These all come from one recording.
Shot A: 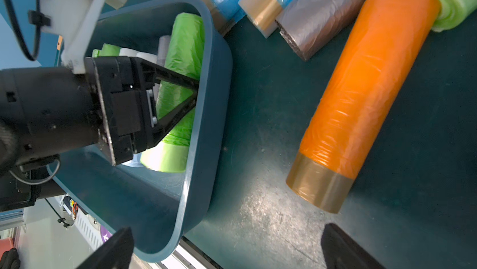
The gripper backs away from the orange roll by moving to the left.
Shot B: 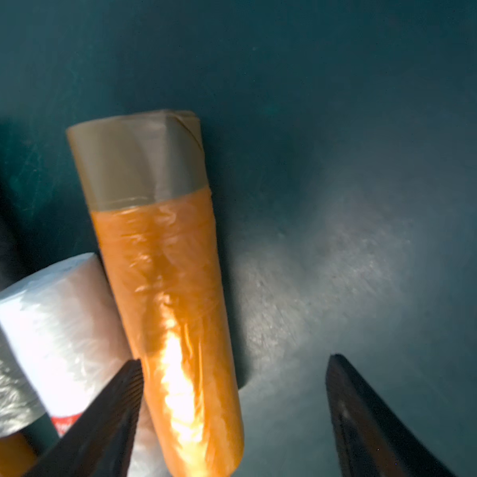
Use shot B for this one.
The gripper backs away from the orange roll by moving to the right.
